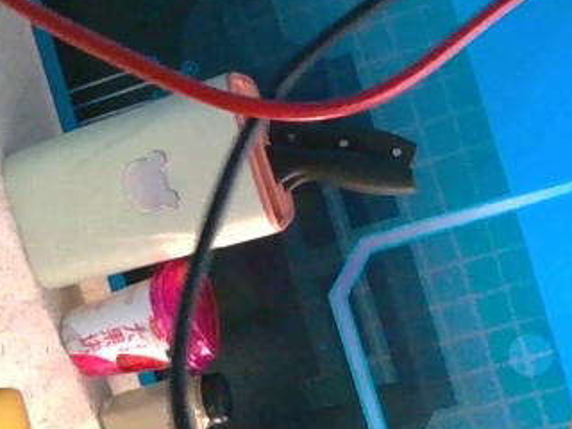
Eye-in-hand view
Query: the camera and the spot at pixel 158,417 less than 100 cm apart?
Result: Yes.
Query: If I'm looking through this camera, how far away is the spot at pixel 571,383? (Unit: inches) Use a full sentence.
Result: The range from the camera to the spot at pixel 571,383 is 27.8 in.
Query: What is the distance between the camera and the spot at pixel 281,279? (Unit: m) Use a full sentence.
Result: In camera coordinates, the spot at pixel 281,279 has a depth of 0.740 m.
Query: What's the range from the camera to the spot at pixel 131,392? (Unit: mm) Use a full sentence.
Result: Measured from the camera, the spot at pixel 131,392 is 621 mm away.
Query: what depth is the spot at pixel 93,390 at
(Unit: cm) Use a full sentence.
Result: The depth of the spot at pixel 93,390 is 60.7 cm.
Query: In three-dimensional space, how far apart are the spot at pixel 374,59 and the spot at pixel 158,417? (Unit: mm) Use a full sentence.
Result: The segment joining the spot at pixel 374,59 and the spot at pixel 158,417 has a length of 398 mm.
